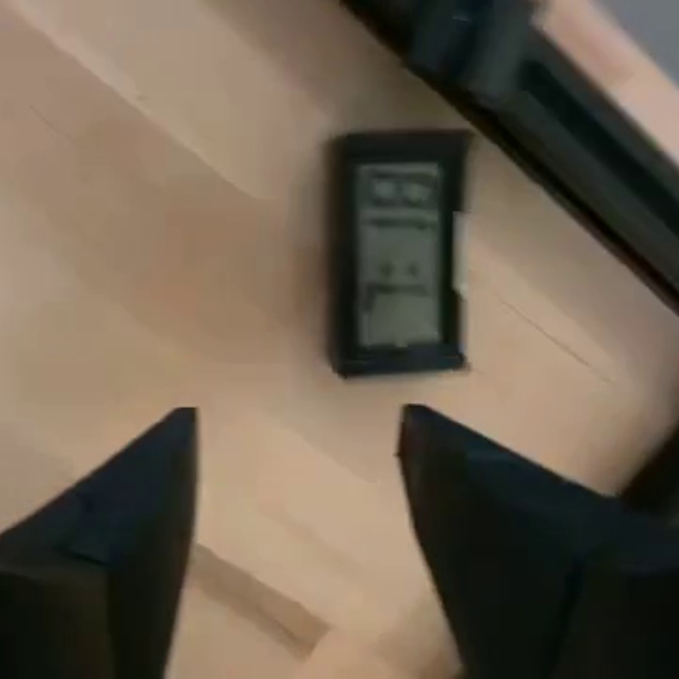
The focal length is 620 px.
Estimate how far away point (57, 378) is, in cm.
17.1
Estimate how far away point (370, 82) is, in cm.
16.5
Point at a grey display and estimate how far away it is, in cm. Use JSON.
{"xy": [400, 281], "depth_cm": 16.5}
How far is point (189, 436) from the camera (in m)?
0.092
